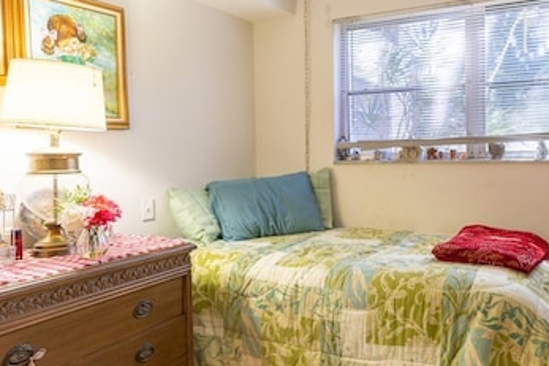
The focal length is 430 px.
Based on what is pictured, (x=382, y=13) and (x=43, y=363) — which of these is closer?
(x=43, y=363)

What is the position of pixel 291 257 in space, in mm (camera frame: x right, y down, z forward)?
(100, 344, 2072)

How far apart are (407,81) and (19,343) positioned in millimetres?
2294

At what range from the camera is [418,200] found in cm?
260

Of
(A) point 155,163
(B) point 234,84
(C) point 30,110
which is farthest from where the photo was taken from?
(B) point 234,84

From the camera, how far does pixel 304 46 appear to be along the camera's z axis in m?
3.02

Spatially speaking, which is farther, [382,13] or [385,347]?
[382,13]

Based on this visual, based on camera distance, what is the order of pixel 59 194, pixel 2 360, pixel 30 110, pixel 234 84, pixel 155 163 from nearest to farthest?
1. pixel 2 360
2. pixel 30 110
3. pixel 59 194
4. pixel 155 163
5. pixel 234 84

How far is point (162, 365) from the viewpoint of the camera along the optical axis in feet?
6.36

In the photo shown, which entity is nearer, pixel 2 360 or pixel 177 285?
pixel 2 360

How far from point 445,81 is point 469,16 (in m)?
0.41

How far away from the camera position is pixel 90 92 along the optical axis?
185 cm

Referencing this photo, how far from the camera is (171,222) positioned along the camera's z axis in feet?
8.81

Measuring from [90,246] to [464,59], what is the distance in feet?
7.13

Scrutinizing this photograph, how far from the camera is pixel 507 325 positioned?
4.58 ft

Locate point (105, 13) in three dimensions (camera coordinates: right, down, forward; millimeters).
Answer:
(-803, -844, 2328)

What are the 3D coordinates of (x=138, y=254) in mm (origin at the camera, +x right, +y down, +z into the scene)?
(-493, 267, 1822)

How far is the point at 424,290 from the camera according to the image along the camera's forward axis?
159 cm

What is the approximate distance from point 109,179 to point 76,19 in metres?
0.76

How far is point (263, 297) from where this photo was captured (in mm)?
1994

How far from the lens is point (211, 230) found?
2.55 metres

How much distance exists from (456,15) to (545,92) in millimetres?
728

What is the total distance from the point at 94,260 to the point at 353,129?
183cm
